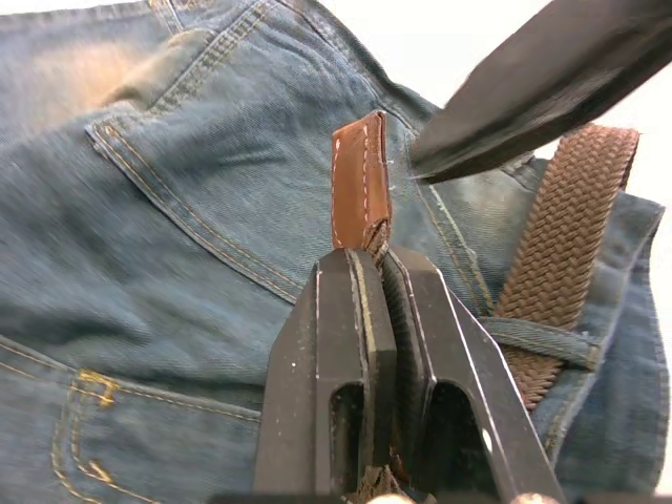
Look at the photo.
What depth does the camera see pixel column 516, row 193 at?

The depth is 22.7 centimetres.

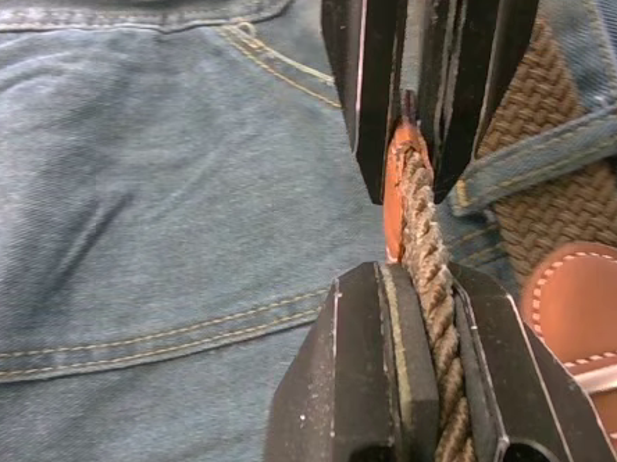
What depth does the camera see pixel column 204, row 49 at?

The depth is 24.2 centimetres.

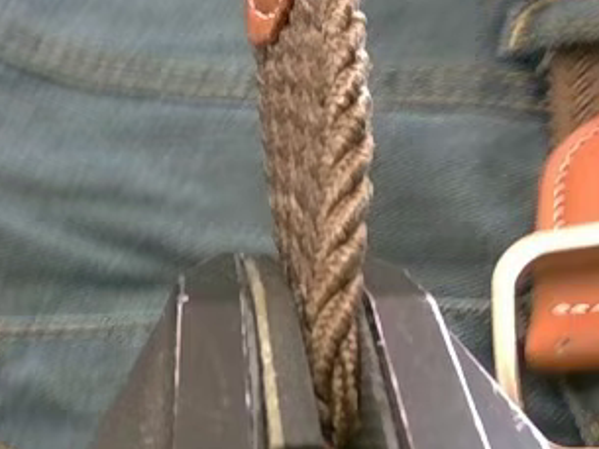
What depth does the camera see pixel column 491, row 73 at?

The depth is 17.9 centimetres.

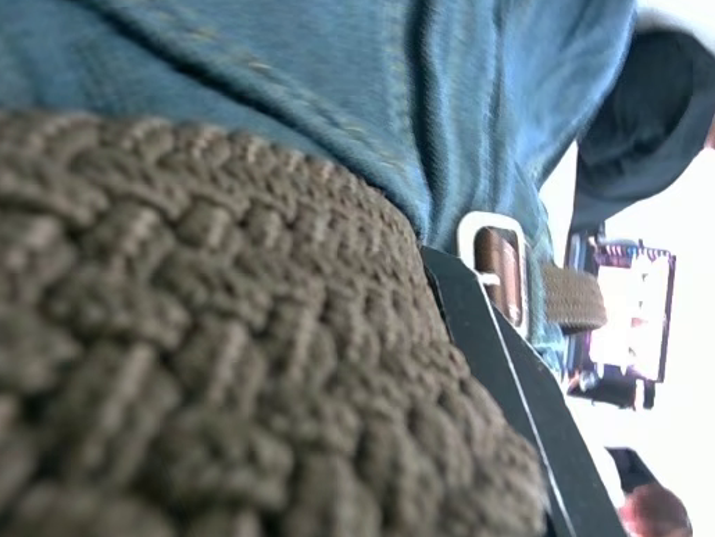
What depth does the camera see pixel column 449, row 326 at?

The depth is 8.3 centimetres.

